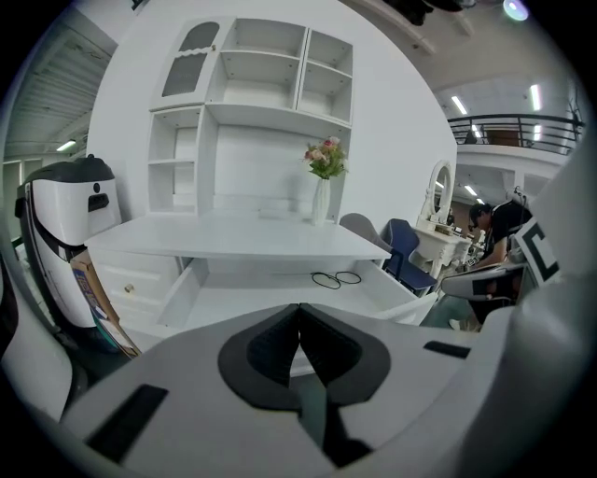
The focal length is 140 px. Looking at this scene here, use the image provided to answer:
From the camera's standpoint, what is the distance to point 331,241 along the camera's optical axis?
1.506 ft

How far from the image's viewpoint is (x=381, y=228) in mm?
1148

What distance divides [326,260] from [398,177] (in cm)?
119.8

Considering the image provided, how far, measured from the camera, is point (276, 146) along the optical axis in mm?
755

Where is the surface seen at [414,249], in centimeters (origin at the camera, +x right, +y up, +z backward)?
(117.1, -12.5, -117.2)

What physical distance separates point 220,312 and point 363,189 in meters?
1.107

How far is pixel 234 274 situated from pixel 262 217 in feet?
1.086

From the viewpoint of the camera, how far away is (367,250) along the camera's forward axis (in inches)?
16.36

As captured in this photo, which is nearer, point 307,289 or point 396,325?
point 396,325

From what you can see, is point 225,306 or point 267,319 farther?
point 225,306

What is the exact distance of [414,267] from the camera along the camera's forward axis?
43.37 inches

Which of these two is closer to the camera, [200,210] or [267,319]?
[267,319]

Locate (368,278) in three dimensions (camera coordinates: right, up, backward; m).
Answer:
(0.247, -0.143, -0.447)

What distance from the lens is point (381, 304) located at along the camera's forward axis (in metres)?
0.361

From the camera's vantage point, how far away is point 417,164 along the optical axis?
1.027m

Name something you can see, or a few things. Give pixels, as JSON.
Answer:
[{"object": "thin black cable", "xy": [335, 277]}]

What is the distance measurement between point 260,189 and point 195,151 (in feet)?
1.363

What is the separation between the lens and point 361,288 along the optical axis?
1.414 ft
